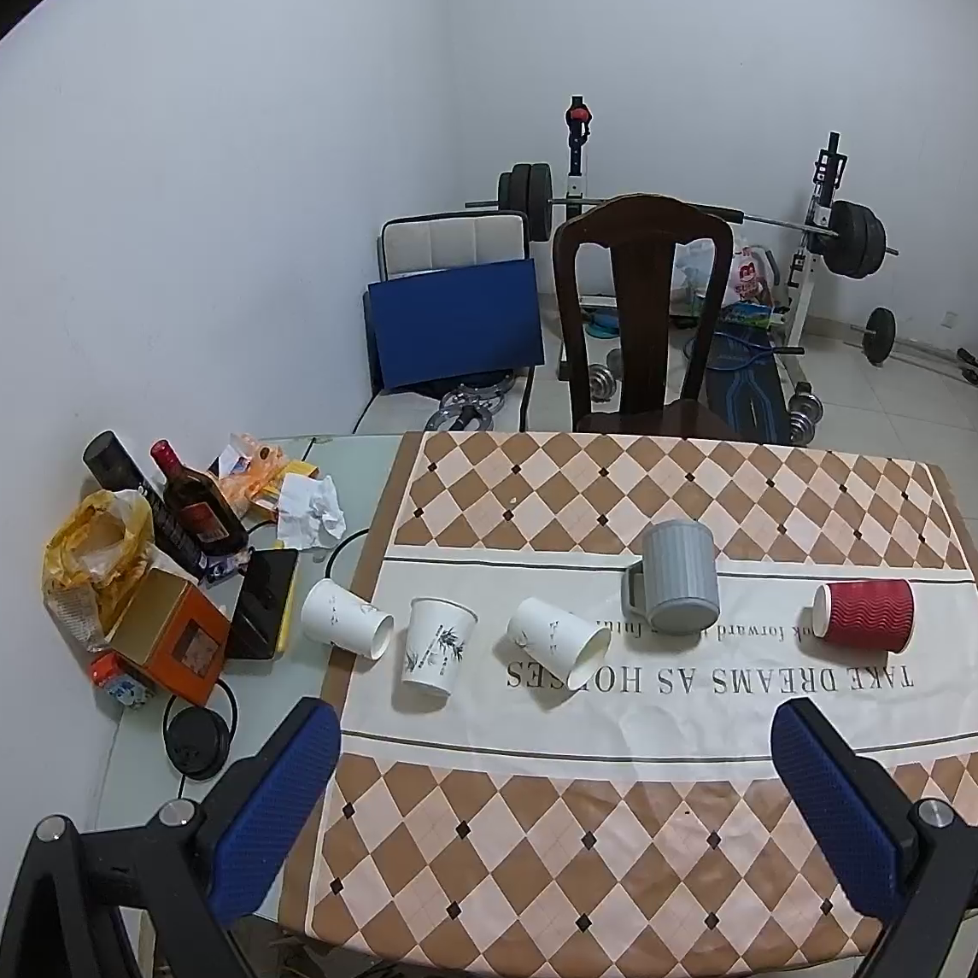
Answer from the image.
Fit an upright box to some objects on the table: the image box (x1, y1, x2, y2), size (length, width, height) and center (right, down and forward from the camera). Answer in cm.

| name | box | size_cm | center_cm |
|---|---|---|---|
| orange cardboard box | [110, 569, 230, 706] | [11.2, 9.3, 12.2] | [-37.8, 17.1, 53.0] |
| white paper cup | [507, 598, 612, 690] | [8.8, 6.7, 6.9] | [6.7, 15.3, 51.0] |
| red paper cup | [813, 579, 914, 653] | [10.9, 7.0, 8.1] | [40.6, 13.9, 45.9] |
| white paper cup | [402, 597, 477, 696] | [8.7, 6.5, 6.7] | [-4.9, 16.8, 51.6] |
| white paper cup | [302, 579, 394, 659] | [8.4, 5.9, 6.9] | [-15.8, 14.7, 55.3] |
| gray mug | [624, 519, 720, 635] | [10.3, 8.7, 8.0] | [19.3, 10.2, 53.0] |

